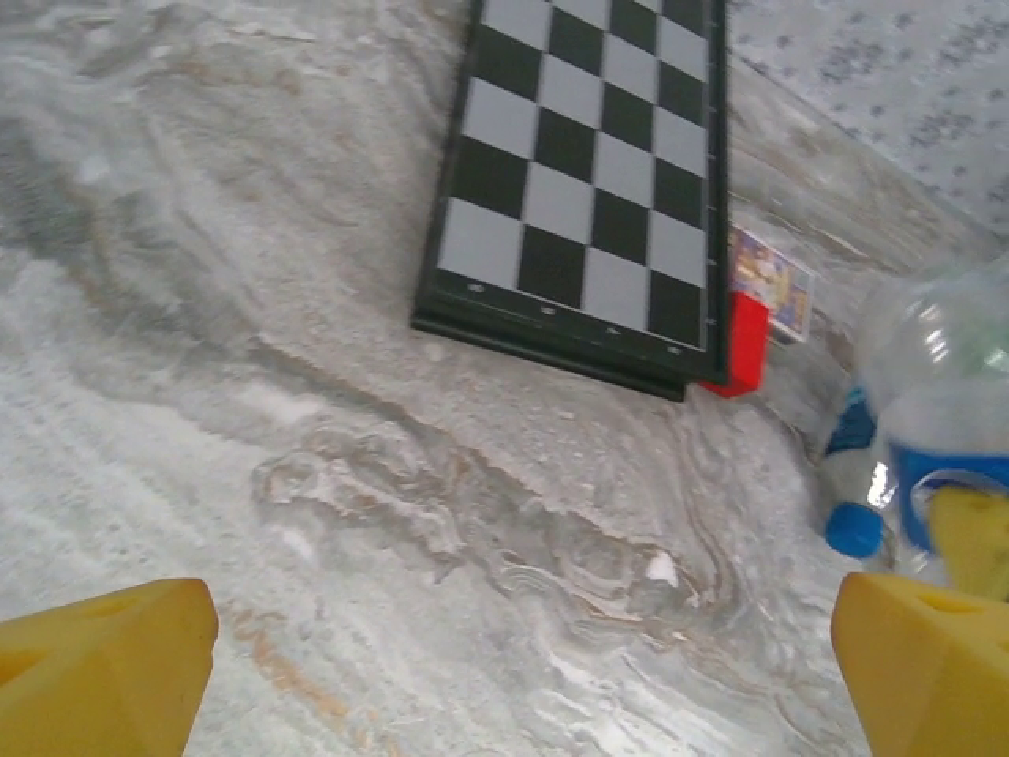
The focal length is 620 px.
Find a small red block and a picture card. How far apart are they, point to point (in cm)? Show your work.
Small red block: at (738, 338), depth ~ 38.4 cm
Picture card: at (773, 283), depth ~ 42.9 cm
Offset across the image ~ 5.8 cm
Depth offset = 42.9 - 38.4 = 4.5 cm
Straight-line distance = sqrt(offset across the image**2 + depth offset**2) = sqrt(5.8**2 + 4.5**2) = 7.3 cm
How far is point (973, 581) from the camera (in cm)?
16.4
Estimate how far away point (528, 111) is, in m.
0.347
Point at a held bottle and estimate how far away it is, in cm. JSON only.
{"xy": [930, 395], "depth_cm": 17.1}
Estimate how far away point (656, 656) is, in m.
0.337
